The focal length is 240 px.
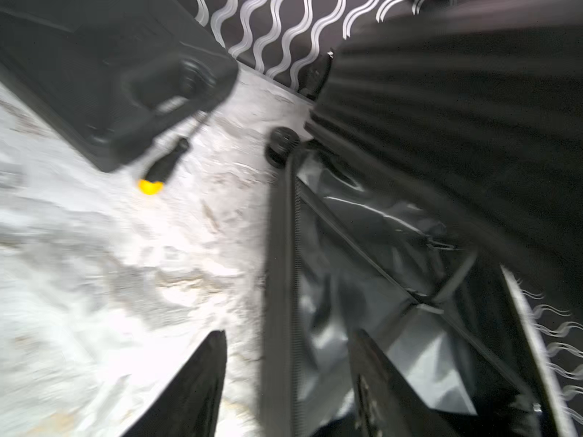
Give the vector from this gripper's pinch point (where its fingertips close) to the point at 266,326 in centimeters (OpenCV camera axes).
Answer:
(-3.1, 7.6, 20.6)

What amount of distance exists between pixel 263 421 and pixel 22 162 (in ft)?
1.172

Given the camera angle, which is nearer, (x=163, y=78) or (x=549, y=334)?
(x=163, y=78)

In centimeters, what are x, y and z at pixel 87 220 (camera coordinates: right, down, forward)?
(-21.6, 0.2, 25.9)

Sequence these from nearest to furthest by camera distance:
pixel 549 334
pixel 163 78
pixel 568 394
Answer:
pixel 163 78
pixel 568 394
pixel 549 334

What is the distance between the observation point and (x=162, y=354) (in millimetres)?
251

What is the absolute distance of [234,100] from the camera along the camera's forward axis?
16.28 inches

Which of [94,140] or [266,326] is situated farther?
[266,326]

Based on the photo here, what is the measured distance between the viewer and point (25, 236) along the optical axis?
0.762ft

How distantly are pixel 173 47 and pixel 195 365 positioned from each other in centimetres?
36.1

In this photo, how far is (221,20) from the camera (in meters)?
0.429

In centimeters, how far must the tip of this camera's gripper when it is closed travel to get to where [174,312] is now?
21.9

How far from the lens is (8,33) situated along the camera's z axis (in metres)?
0.224

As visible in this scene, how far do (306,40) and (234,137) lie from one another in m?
0.233

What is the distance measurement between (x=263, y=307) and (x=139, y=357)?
13.6 centimetres

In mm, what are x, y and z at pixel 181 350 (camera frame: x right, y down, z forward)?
(-115, 129, 260)

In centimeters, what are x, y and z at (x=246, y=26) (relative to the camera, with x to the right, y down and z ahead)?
(-8.2, -32.7, 43.5)

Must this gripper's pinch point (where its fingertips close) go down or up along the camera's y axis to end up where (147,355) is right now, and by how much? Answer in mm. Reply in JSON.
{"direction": "down", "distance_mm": 79}

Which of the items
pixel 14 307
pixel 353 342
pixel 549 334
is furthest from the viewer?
pixel 549 334

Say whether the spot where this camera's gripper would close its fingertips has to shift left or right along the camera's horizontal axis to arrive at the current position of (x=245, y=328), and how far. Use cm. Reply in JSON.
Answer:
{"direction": "left", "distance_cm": 5.5}

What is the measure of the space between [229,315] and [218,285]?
1.37 inches

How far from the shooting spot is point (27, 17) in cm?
23.7

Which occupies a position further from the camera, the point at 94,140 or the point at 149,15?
the point at 149,15

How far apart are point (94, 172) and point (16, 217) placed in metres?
0.076

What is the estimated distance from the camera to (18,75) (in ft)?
0.727

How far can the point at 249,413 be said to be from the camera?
269 millimetres

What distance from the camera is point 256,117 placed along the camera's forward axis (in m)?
0.424
